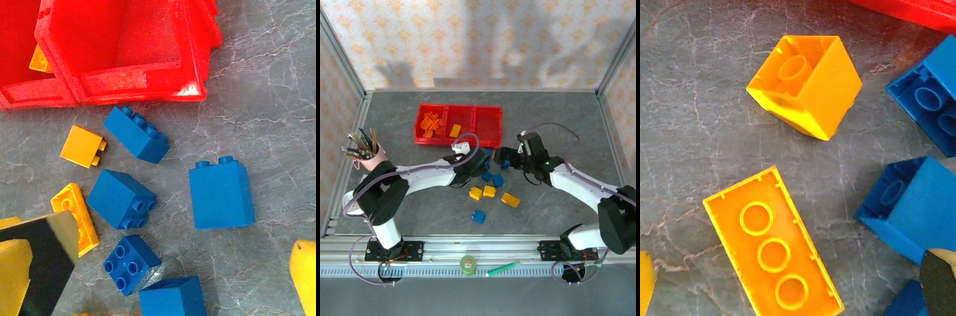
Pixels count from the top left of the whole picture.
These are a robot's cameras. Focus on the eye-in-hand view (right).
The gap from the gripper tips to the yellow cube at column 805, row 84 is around 6.3 cm.
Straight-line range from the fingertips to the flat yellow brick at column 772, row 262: 2.8 cm.
